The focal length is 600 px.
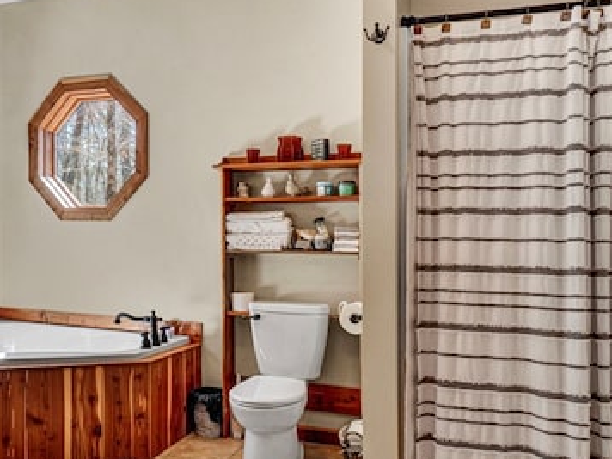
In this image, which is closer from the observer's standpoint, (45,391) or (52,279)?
(45,391)

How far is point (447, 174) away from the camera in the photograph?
7.55 feet

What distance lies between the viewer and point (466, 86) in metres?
2.29

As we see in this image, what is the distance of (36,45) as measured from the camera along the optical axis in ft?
13.1

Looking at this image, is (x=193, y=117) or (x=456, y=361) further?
(x=193, y=117)

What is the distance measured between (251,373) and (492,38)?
7.38 feet

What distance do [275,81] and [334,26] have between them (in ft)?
1.47

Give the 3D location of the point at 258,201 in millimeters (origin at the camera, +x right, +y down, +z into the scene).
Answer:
(-279, -157, 3434)

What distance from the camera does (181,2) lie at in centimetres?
372

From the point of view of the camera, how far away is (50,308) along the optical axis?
3.93 m

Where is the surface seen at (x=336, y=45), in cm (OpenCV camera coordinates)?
(16, -104, 345)

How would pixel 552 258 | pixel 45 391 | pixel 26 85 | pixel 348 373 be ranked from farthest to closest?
pixel 26 85 > pixel 348 373 > pixel 45 391 > pixel 552 258

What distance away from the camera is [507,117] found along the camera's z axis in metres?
2.25

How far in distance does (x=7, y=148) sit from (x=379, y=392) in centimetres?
318

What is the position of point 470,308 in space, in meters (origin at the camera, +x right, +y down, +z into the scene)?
(0.60, 0.29, 2.27)

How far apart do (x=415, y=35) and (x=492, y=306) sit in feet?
3.49

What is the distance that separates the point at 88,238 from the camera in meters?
3.86

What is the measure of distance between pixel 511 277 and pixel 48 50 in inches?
132

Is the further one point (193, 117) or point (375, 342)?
point (193, 117)

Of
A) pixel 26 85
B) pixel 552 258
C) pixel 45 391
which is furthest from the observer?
pixel 26 85

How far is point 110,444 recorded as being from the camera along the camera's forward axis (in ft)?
9.56

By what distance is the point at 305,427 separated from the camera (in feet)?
11.2

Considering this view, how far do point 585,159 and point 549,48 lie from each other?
417mm
